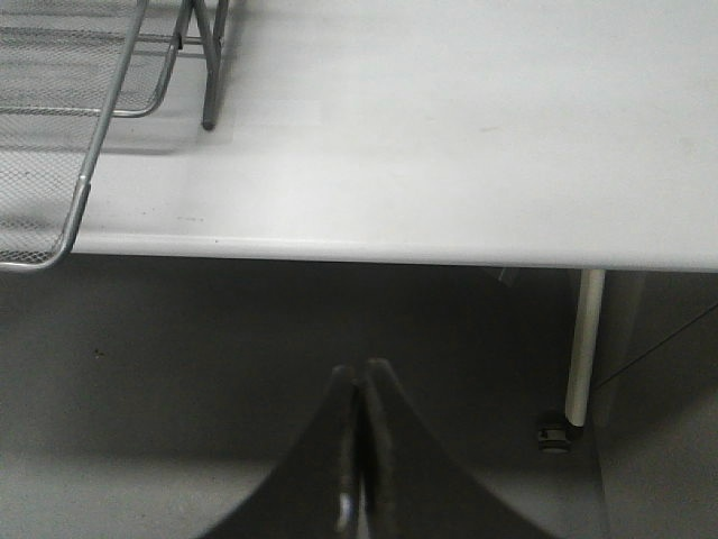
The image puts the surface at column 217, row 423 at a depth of one hundred nine centimetres.
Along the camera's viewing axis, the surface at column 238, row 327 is one hundred seventeen centimetres out.
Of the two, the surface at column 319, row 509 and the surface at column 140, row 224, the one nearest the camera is the surface at column 319, row 509.
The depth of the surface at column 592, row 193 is forty-six centimetres.
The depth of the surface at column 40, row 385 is one hundred twelve centimetres.
